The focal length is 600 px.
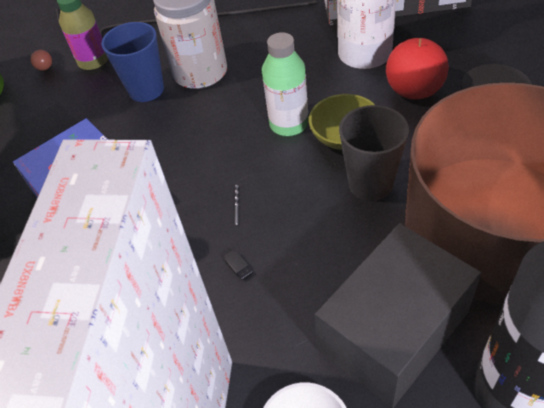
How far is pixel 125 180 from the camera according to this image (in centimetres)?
32.2

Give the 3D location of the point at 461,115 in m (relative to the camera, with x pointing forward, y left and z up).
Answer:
(0.644, -0.204, 0.096)

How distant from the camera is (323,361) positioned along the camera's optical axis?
0.573 metres

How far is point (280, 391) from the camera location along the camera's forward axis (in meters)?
0.536

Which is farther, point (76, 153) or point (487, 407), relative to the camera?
point (487, 407)

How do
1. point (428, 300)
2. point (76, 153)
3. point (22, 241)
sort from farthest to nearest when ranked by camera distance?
point (428, 300)
point (76, 153)
point (22, 241)

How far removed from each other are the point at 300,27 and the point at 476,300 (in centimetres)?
50.1

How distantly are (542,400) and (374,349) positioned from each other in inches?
5.16

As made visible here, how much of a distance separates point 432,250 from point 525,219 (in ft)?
0.530

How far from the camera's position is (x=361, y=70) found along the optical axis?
2.718ft

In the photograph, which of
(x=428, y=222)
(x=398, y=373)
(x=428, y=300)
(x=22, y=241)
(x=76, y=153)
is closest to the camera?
(x=22, y=241)

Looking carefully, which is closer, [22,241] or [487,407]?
[22,241]

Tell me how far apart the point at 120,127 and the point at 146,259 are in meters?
0.504

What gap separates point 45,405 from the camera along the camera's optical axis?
248 mm

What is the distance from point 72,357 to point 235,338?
1.139ft

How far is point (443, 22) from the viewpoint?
87.7 cm

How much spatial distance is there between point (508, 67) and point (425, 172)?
23.4 cm

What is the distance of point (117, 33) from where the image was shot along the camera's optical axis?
0.803 m

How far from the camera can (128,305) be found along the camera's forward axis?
1.026 ft

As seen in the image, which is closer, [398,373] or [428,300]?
[398,373]

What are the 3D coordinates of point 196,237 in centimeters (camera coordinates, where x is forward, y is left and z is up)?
(68.0, 8.5, -3.8)

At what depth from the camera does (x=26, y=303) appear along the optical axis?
0.280 m

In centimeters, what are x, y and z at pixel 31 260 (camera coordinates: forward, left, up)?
(29.5, 11.9, -2.8)
